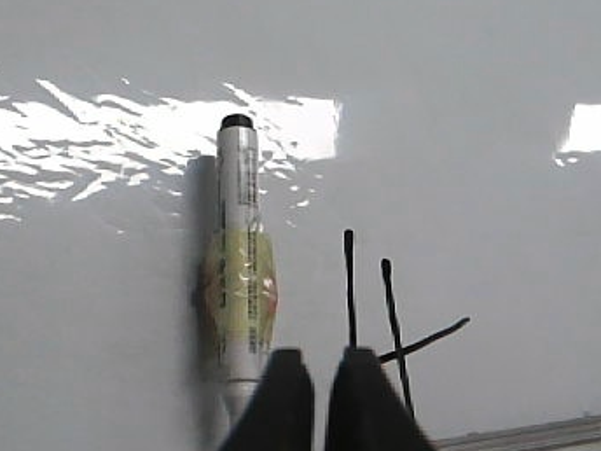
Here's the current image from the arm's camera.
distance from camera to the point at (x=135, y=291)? 32.8 centimeters
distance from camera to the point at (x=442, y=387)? 37.1 centimeters
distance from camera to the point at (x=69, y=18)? 35.2 centimeters
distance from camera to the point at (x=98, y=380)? 31.3 centimeters
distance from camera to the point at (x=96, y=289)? 32.2 centimeters
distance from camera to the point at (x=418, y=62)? 42.5 centimeters
